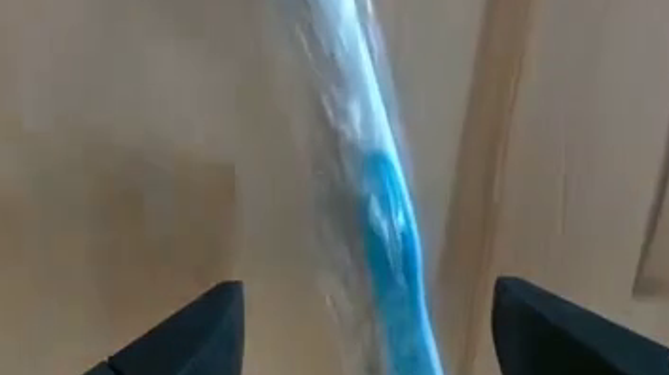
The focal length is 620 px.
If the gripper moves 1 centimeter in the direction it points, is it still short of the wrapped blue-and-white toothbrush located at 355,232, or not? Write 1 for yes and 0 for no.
1

